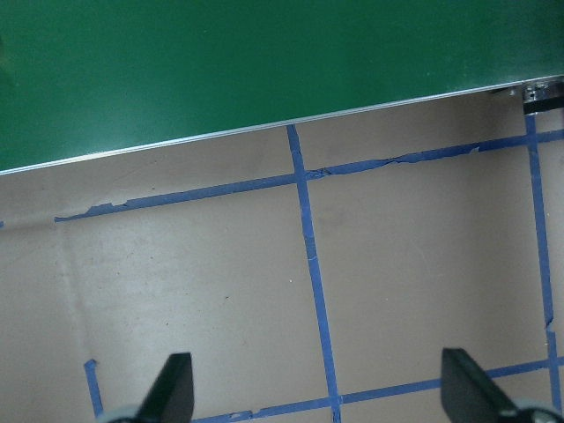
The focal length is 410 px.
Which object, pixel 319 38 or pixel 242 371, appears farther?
pixel 242 371

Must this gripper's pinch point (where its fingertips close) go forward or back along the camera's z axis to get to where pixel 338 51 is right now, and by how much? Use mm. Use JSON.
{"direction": "forward", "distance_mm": 174}

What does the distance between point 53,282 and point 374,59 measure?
37.9cm

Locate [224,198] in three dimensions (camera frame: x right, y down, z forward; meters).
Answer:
(-0.061, -0.013, 0.417)

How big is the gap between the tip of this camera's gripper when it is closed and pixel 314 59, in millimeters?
252

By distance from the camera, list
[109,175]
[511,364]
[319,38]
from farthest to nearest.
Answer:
[511,364], [109,175], [319,38]

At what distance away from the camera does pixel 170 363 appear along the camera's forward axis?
0.14 metres

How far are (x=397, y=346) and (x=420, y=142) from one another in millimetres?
216

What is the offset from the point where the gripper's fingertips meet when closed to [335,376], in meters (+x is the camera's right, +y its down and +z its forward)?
(0.043, 0.119, 0.279)

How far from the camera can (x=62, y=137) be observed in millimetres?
336

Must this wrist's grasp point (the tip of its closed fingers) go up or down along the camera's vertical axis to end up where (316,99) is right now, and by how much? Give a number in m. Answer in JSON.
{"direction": "up", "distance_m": 0.150}

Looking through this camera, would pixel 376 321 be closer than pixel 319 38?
No

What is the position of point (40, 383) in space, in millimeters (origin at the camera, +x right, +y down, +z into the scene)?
(-258, 183, 432)

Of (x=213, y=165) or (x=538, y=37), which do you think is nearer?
(x=538, y=37)

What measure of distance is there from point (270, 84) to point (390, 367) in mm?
317

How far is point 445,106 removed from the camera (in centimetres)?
41.3

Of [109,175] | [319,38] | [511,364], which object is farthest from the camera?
[511,364]

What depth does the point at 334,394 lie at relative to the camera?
0.44 metres

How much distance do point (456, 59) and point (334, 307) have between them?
260 millimetres

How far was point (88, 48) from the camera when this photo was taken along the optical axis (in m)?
0.33

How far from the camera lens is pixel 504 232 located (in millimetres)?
428

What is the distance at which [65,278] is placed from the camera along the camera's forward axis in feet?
1.38

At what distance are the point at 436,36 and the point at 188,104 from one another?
0.21 metres

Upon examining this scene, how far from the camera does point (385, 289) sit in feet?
1.41

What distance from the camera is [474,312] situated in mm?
436

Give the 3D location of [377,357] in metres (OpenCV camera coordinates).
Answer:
(0.100, 0.156, 0.438)

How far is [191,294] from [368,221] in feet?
0.65
